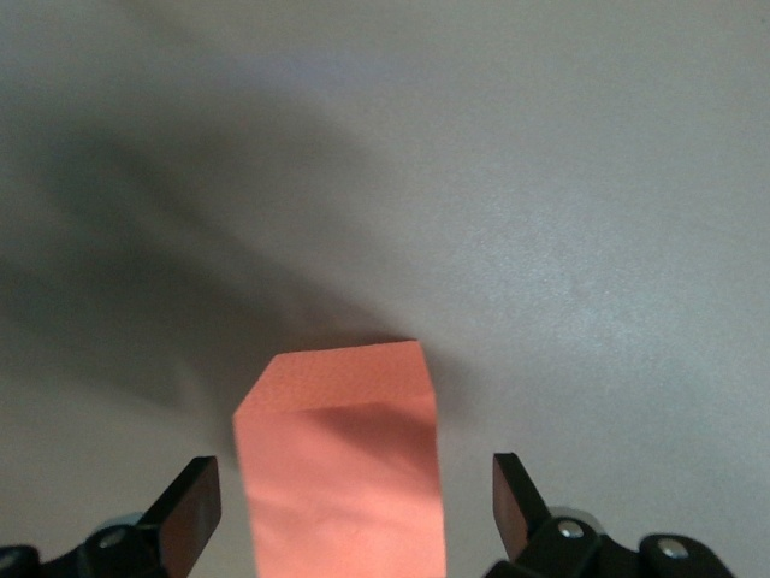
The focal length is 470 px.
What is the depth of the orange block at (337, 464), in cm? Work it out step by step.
True size ≈ 5.7 cm
Opposite edges: (242, 471), (435, 458)
Apparent size = sqrt((435 - 242)^2 + (471 - 458)^2) = 193 px
Distance = focal length * true size / apparent size = 470 * 5.7 / 193 = 13.9 cm
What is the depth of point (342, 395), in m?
0.143
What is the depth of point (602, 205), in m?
0.185
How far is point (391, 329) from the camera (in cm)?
19.2
